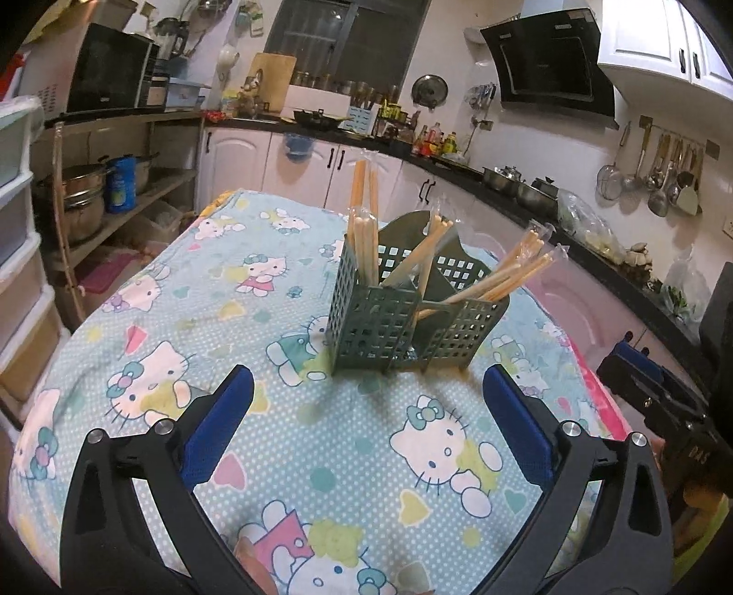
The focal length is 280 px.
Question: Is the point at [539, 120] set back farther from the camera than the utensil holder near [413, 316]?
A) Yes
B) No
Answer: A

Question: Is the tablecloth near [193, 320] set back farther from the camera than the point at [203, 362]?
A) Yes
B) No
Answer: A

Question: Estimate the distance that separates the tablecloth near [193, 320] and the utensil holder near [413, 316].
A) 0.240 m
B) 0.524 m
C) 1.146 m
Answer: A

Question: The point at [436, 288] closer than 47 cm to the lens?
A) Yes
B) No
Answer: A

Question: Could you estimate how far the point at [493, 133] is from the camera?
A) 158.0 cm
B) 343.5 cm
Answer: A

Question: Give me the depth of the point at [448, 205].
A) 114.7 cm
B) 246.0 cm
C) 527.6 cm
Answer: A

